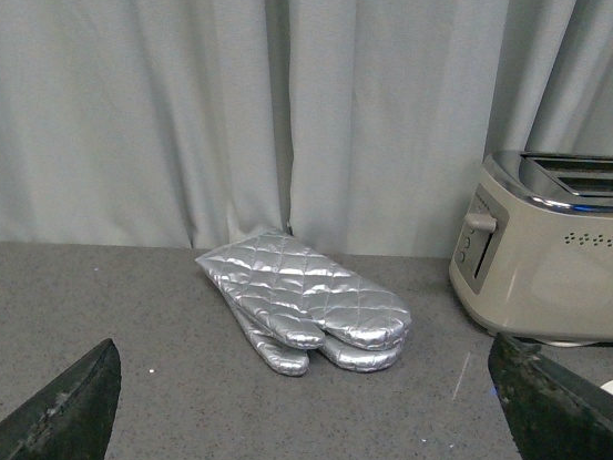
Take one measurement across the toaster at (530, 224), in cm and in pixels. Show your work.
Physical size ≈ 21.9 cm
Endpoints: (530, 153), (530, 336)
Size in the image = 336 - 153 = 183 px
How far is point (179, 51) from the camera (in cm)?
55.4
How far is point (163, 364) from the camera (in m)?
0.48
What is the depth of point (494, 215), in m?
0.49
